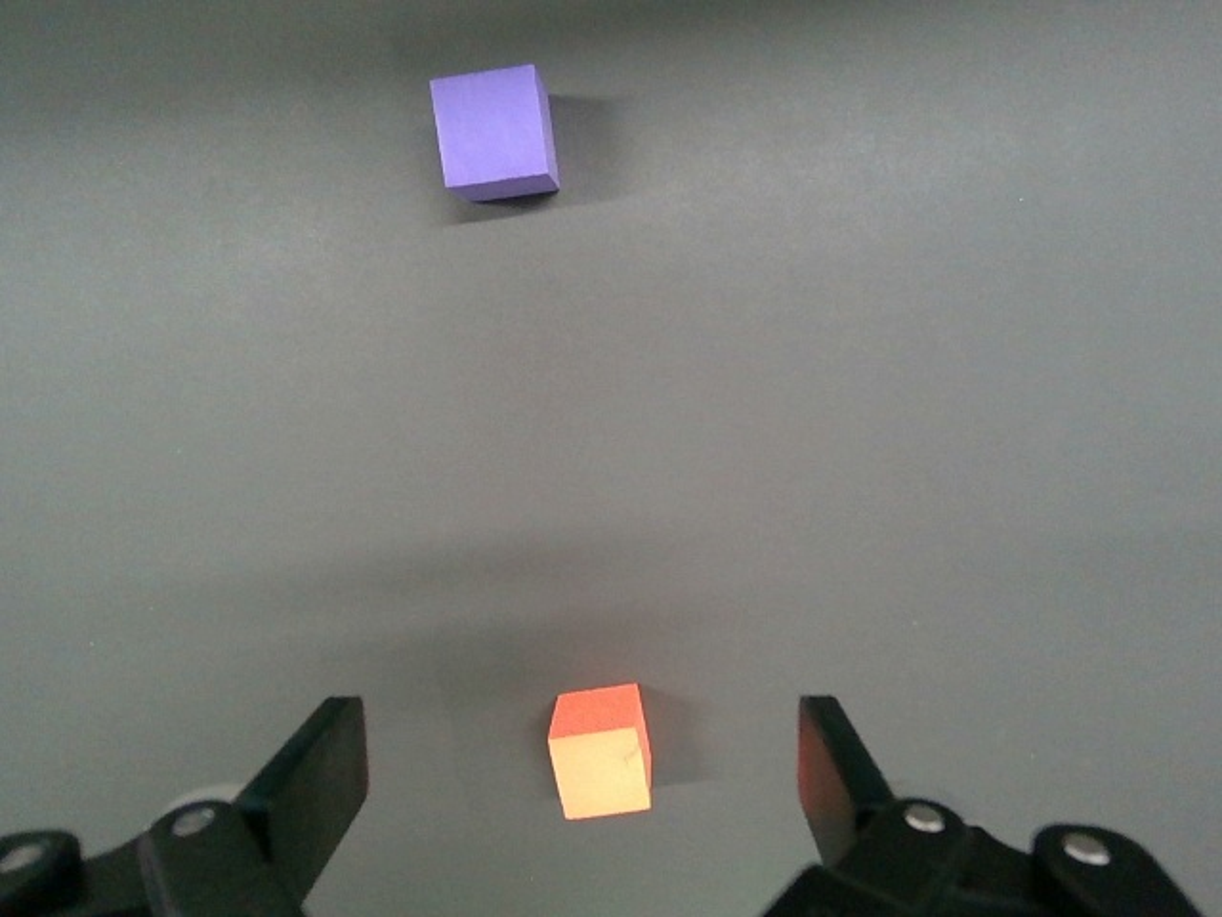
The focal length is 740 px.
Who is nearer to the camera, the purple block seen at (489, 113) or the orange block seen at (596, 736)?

the purple block

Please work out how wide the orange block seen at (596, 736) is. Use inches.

about 2.6 in

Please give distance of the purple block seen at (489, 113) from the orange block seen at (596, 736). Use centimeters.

about 39.3 cm

